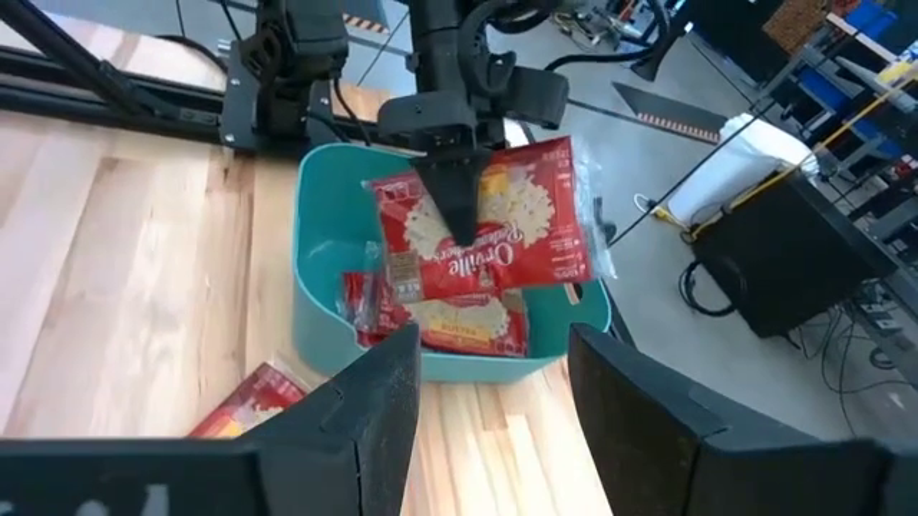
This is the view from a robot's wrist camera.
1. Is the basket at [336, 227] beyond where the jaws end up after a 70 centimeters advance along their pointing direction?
no
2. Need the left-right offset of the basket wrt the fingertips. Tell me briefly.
About 13.1 centimeters left.
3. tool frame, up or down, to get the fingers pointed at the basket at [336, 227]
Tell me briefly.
Go down.
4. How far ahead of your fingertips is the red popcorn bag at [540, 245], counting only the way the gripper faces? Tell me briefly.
Roughly 21.3 centimeters.
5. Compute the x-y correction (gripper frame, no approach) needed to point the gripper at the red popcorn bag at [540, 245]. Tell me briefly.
Move the gripper 4.8 centimeters right and 4.9 centimeters down.
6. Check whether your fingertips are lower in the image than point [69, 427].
No.
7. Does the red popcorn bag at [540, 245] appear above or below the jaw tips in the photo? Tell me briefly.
In the photo, the red popcorn bag at [540, 245] is above the jaw tips.
